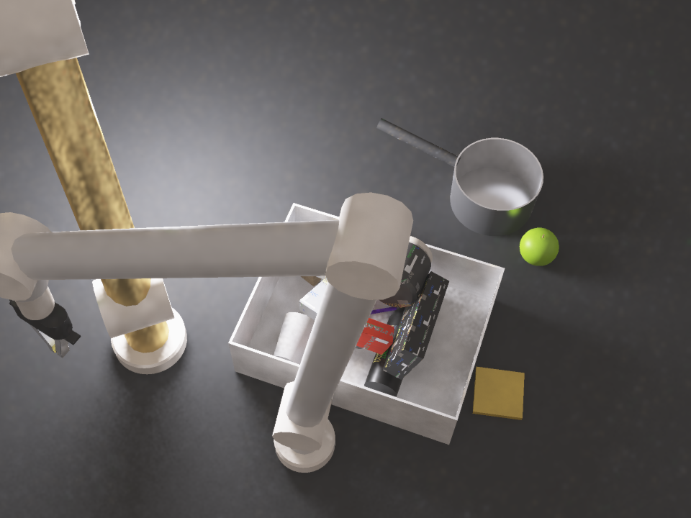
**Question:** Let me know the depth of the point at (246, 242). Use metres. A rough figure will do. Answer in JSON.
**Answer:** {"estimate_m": 1.0}

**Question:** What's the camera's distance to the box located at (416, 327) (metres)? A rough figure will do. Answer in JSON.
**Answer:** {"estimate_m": 1.5}

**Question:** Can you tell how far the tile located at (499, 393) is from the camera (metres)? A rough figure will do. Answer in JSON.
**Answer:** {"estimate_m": 1.6}

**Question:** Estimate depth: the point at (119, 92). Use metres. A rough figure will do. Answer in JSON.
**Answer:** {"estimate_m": 2.0}

